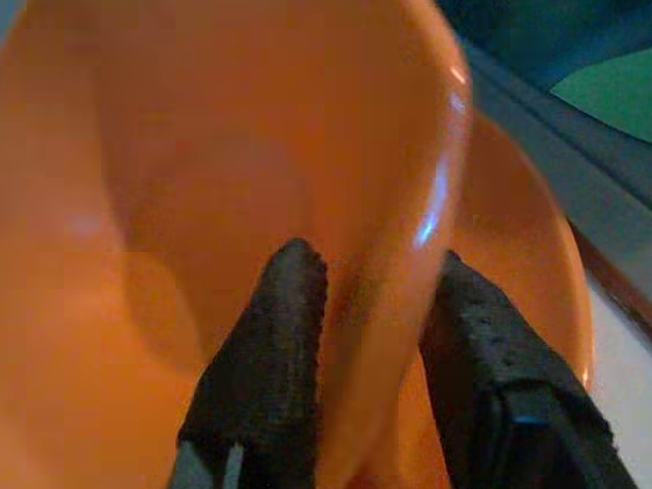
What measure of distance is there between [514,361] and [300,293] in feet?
0.107

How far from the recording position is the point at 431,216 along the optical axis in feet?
0.251

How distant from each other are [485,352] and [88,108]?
19.3 centimetres

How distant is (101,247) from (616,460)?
0.200 meters

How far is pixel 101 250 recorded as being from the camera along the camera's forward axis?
0.670 feet

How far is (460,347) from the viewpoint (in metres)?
0.069

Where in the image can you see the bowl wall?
(185, 187)

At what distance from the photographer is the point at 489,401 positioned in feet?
0.203

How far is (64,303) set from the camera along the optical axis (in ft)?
0.636

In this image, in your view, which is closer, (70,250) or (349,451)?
(349,451)

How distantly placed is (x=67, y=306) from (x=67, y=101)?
86 millimetres

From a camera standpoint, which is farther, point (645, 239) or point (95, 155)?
point (95, 155)

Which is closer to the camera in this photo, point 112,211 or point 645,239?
point 645,239

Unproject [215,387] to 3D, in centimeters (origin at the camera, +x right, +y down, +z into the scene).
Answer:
(-1.5, 1.9, 6.4)

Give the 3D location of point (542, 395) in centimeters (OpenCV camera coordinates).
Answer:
(2.8, 2.0, 6.1)

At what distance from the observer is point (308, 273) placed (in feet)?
0.262

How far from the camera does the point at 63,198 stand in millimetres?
201

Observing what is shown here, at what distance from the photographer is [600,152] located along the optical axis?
0.142 m
